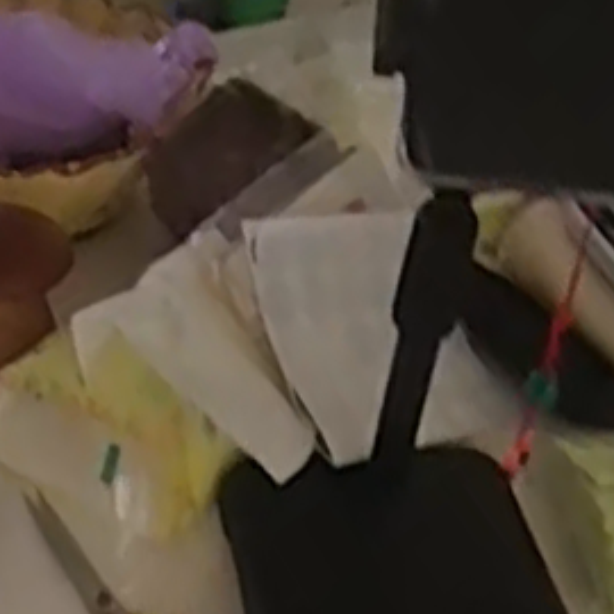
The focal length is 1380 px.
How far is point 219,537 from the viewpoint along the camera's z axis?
585 millimetres

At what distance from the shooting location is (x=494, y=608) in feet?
2.01

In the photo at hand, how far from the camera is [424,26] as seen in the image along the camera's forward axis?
1.305 ft

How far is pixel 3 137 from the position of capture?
68.4cm

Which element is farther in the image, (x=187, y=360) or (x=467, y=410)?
(x=467, y=410)

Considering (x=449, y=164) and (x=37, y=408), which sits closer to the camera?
(x=449, y=164)

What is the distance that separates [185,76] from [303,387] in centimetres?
20.9

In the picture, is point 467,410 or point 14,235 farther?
point 467,410

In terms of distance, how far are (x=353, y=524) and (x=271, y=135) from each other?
0.18 metres

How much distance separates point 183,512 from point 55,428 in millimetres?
62

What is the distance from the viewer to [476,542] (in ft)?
2.00

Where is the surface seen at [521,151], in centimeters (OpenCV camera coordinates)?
(6.0, -4.4, 39.6)

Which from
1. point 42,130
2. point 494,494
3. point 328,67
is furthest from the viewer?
point 328,67

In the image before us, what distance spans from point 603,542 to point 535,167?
0.706ft

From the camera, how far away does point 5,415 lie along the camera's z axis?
1.857 ft

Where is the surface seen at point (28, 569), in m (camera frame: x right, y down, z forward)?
(-0.111, 0.105, 0.546)

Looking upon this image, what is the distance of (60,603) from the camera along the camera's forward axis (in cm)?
53.0

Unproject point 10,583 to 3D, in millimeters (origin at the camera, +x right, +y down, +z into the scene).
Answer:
(-117, 109, 540)

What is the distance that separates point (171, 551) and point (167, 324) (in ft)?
0.31

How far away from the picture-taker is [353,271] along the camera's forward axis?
2.034 ft

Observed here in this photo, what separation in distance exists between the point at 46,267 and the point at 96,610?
142mm

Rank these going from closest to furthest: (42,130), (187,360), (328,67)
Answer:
(187,360), (42,130), (328,67)

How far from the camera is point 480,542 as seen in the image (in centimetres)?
61.0
